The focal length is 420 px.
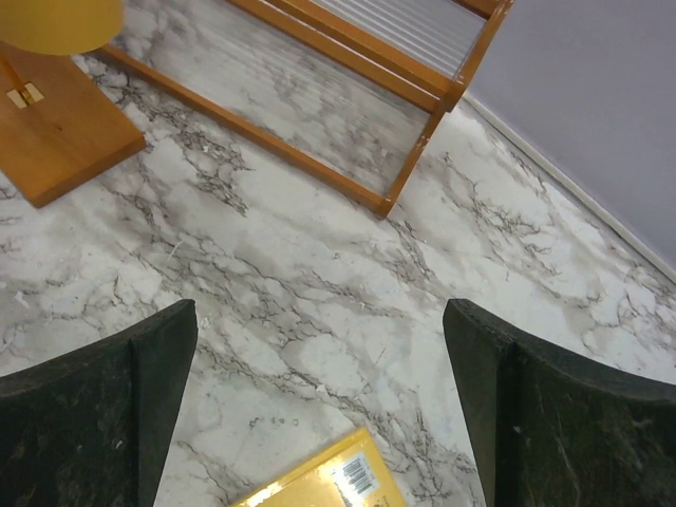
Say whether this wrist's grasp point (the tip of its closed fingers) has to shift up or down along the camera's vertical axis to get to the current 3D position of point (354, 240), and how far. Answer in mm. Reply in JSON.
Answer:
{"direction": "up", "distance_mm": 34}

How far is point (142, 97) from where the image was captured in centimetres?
46.0

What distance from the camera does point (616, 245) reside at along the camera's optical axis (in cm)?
52.2

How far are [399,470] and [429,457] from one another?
3.1 centimetres

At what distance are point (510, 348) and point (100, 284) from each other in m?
0.38

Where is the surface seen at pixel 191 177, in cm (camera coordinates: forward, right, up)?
(43.5, -15.6, 8.1)

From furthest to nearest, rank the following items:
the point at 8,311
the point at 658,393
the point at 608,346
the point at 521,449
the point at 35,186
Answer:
the point at 608,346, the point at 35,186, the point at 8,311, the point at 521,449, the point at 658,393

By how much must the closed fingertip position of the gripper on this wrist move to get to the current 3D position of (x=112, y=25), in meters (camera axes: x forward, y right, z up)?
(0.125, -0.145, 0.171)

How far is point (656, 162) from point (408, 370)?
1.231 feet

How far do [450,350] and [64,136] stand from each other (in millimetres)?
428

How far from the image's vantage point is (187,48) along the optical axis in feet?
1.64

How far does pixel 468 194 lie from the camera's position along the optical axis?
19.79 inches

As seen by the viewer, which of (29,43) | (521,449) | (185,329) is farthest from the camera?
(29,43)

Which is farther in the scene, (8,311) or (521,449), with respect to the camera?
(8,311)

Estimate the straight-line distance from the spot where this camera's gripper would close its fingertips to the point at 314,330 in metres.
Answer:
0.26

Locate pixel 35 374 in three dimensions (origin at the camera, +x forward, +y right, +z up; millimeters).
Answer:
(83, -61, -24)

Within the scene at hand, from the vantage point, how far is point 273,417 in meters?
0.36

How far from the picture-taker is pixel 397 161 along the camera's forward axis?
498mm

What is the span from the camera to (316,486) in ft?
1.11

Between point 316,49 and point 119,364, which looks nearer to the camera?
point 119,364

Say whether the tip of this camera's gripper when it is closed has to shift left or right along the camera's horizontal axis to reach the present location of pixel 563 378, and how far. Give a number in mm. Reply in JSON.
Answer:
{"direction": "right", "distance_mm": 48}

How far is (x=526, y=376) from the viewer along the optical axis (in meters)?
0.09

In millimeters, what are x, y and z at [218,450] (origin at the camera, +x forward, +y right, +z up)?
(345, -102, -163)

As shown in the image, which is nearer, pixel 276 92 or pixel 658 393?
pixel 658 393

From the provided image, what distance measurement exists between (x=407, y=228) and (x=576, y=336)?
22.3cm

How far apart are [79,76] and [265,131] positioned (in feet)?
0.65

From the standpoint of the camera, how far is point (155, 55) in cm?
48.5
